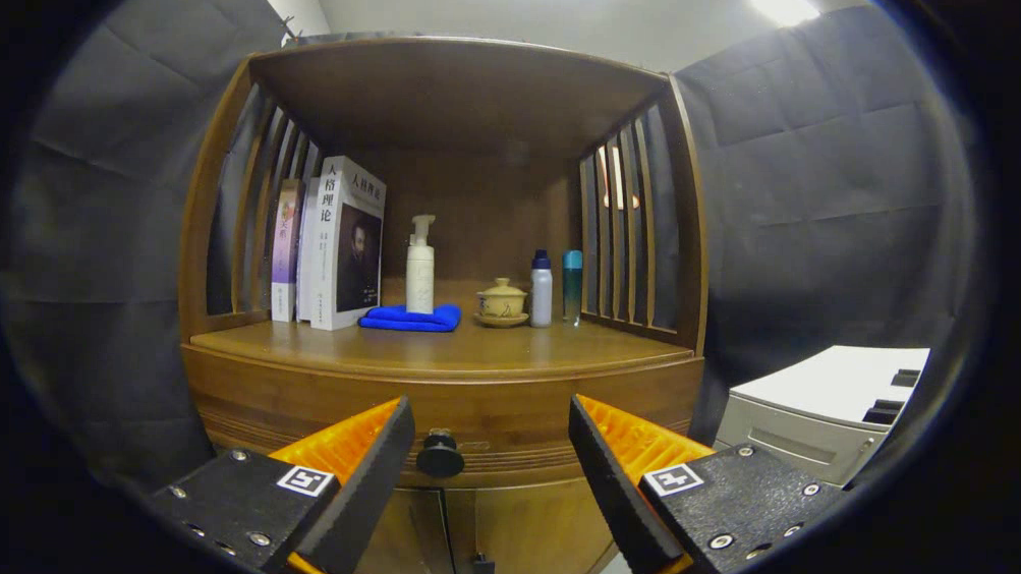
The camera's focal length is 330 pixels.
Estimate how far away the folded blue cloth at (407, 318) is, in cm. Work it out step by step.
Actual span ≈ 14.1 cm
Edges: (360, 318), (459, 318)
Span in the image = 459 − 360 = 99 px
Depth = focal length × actual span ÷ span in the image = 330 × 14.1 ÷ 99 = 47.0 cm
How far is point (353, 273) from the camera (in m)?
0.461
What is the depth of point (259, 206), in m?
0.385
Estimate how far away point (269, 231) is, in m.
0.409
